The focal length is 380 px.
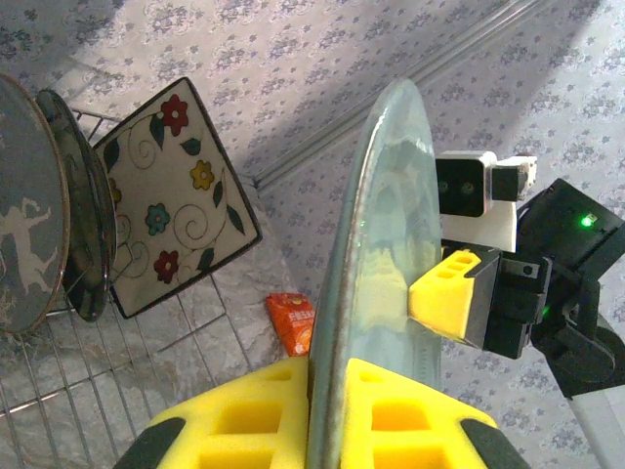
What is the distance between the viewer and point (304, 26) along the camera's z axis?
0.580 meters

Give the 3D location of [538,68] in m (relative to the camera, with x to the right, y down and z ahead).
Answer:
(0.429, -0.322, 0.735)

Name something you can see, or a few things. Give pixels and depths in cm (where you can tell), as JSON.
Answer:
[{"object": "plate", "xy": [383, 225]}, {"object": "rack", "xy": [88, 365], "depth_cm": 42.5}, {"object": "orange snack packet", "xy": [293, 321], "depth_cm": 73.0}]

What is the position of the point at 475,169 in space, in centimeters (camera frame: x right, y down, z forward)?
(10.4, -4.3, 25.2)

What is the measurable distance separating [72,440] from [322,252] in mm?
629

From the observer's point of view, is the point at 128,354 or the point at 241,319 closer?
the point at 128,354

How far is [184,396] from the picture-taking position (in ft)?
1.664

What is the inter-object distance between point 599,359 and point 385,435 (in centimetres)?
32.0

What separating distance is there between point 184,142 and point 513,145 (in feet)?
2.063

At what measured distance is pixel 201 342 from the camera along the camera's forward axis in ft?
1.885

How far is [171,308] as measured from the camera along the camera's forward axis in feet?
1.832

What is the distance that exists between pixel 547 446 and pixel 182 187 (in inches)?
31.37

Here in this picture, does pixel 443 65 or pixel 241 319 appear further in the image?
pixel 443 65

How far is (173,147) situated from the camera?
1.456ft

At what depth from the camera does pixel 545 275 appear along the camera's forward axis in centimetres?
24.0

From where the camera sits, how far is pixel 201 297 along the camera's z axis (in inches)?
24.30

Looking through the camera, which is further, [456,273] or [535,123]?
[535,123]

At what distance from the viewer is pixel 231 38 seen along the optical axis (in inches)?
21.36
